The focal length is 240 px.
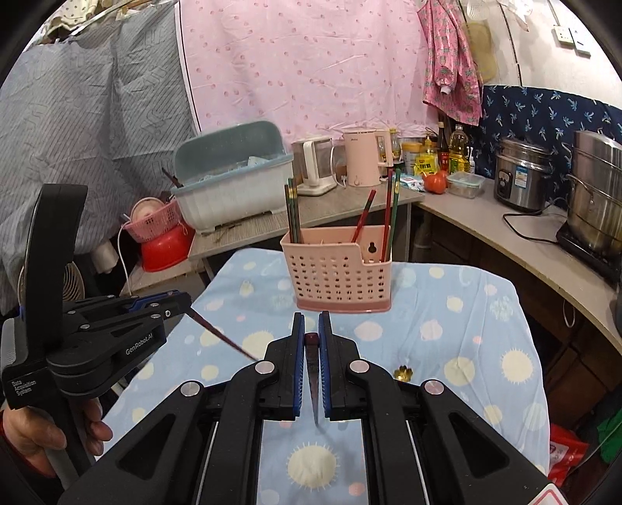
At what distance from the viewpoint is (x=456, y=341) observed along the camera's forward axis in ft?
1.087

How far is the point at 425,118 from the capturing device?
1012 mm

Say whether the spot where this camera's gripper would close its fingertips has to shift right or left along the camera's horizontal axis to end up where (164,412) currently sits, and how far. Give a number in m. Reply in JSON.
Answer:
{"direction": "left", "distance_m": 0.043}

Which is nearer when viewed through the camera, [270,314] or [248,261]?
[270,314]

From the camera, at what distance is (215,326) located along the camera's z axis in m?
0.458

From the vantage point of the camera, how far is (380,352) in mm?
355

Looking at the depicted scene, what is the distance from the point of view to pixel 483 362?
0.923ft

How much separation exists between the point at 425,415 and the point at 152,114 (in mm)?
1079

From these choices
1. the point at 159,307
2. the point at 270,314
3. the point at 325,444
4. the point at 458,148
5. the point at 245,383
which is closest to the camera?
the point at 245,383

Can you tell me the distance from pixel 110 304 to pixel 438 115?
1.443 m

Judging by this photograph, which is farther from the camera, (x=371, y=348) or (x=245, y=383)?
(x=371, y=348)

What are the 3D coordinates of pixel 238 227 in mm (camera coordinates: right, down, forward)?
(-237, -108, 743)

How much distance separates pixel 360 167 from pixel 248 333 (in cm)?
75.1

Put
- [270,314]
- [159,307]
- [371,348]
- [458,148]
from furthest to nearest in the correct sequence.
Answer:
[458,148], [270,314], [371,348], [159,307]

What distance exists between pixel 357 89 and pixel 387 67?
23.4 centimetres

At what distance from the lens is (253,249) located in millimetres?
675

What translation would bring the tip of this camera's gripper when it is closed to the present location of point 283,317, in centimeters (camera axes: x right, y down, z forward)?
(-5.9, 7.3, 33.1)

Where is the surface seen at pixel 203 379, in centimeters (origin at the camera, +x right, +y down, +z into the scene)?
(-18.9, 20.3, 35.0)

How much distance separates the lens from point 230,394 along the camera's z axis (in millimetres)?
61

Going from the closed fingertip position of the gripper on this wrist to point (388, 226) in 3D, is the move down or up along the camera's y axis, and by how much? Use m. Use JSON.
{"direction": "up", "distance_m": 0.097}

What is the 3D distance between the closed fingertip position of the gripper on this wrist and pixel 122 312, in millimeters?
157

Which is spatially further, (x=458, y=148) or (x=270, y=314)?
(x=458, y=148)

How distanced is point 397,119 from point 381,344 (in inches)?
44.09

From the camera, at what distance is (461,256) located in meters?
0.805

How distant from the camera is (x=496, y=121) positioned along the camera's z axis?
77.5cm

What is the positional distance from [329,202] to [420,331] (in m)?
0.567

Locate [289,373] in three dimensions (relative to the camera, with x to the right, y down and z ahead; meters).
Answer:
(-0.008, 0.039, 0.077)
